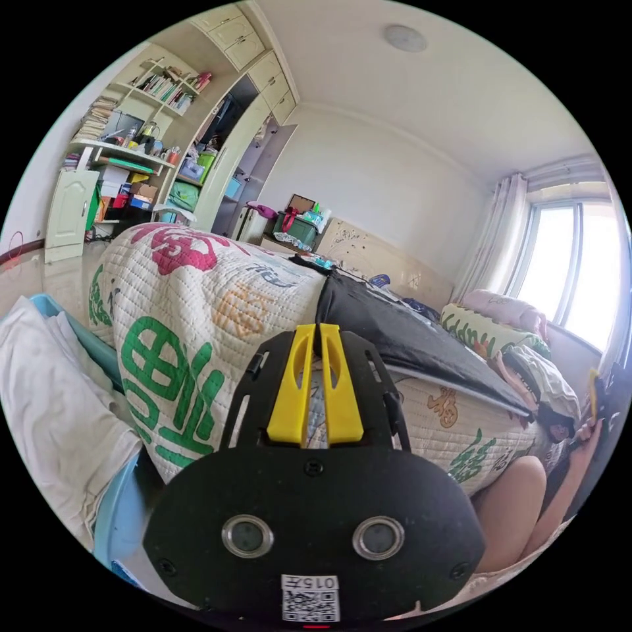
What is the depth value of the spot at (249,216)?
around 2.44 metres

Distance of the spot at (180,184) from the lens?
around 1.68 metres

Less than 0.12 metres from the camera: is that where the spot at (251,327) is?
no

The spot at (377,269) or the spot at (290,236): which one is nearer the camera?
the spot at (290,236)

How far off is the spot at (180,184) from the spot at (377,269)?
around 3.32 metres

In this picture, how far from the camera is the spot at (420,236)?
around 2.74 metres

